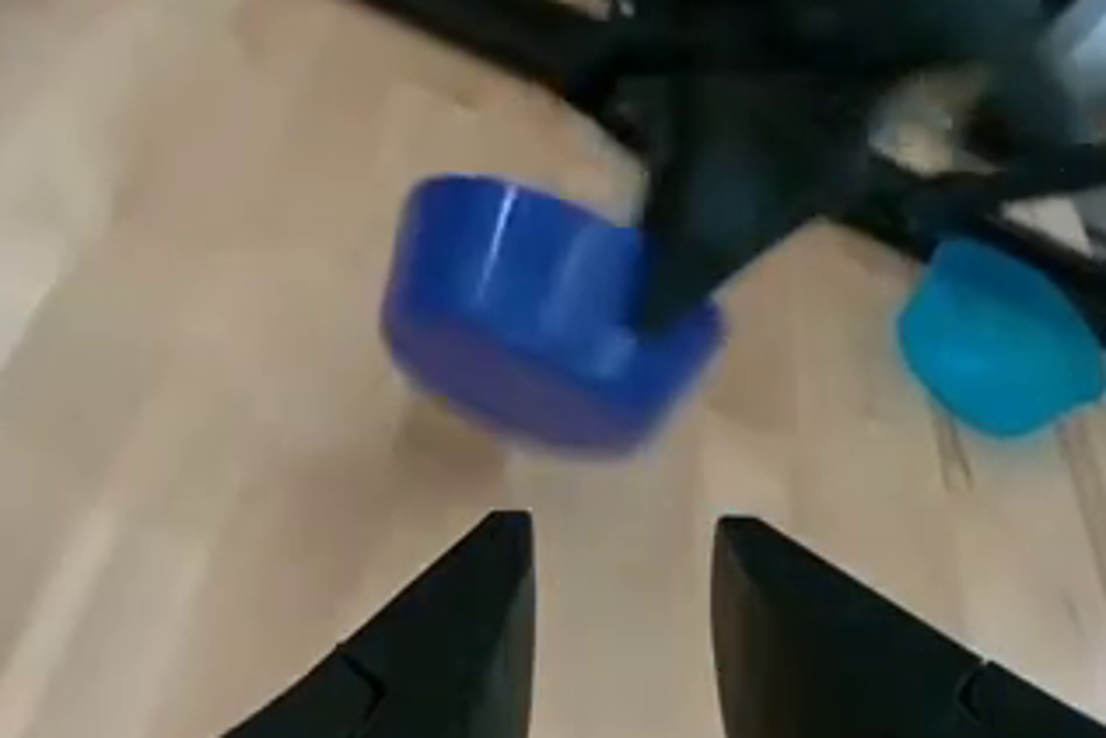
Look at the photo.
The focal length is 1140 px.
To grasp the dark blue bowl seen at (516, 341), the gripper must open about 9.7 cm.
